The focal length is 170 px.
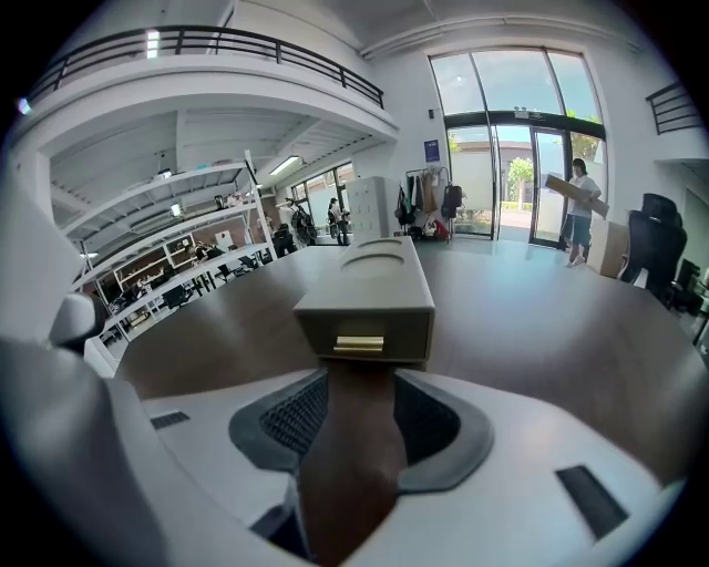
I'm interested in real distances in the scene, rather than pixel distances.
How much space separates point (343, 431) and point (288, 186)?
6.887 m

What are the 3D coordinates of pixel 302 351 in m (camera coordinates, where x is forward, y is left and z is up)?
(0.185, 0.065, -0.078)

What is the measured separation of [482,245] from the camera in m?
2.905

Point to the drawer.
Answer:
[388,331]

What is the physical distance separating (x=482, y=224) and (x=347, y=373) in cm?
433.4

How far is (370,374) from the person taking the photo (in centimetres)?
14.6

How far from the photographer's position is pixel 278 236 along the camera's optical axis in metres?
3.697

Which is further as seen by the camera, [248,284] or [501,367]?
[248,284]

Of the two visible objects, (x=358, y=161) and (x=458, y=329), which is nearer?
(x=458, y=329)

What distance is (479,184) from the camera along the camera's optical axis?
273.4 centimetres

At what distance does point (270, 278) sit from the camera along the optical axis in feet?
1.405

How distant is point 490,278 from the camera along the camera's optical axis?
0.837 ft

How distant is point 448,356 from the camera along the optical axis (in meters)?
0.146

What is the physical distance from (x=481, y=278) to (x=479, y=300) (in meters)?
0.077

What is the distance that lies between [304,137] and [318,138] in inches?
15.15

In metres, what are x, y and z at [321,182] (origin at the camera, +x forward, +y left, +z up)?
(4.974, 1.206, 3.490)

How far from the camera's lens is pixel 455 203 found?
2.765m

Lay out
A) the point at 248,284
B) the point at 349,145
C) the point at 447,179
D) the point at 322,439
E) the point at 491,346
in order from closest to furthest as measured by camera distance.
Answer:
the point at 322,439
the point at 491,346
the point at 248,284
the point at 447,179
the point at 349,145
